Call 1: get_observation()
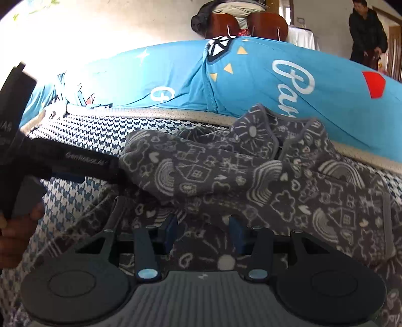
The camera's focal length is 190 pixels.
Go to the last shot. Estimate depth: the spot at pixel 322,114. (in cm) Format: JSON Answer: {"result_cm": 27.2}
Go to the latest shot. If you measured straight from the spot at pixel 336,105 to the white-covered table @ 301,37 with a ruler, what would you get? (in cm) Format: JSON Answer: {"result_cm": 158.2}
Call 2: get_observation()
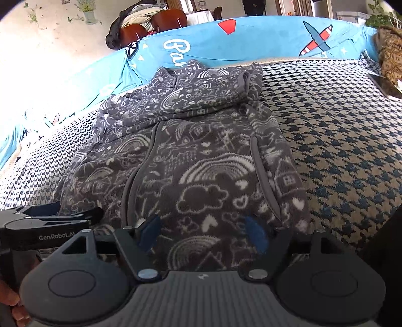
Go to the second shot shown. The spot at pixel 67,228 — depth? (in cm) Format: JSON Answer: {"result_cm": 12.5}
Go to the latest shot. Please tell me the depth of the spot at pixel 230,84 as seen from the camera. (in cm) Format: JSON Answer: {"result_cm": 33.0}
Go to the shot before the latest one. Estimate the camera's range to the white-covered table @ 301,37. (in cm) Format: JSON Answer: {"result_cm": 117.1}
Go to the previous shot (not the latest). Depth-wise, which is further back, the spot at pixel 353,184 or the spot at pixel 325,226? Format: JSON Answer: {"result": "spot at pixel 353,184"}
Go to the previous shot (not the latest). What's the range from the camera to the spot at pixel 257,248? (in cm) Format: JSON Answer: {"result_cm": 7.2}
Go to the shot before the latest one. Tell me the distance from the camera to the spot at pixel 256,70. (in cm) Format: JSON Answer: {"result_cm": 29.7}
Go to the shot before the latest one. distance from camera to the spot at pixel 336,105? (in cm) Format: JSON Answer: {"result_cm": 25.3}
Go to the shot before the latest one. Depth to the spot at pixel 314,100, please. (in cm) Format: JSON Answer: {"result_cm": 27.0}
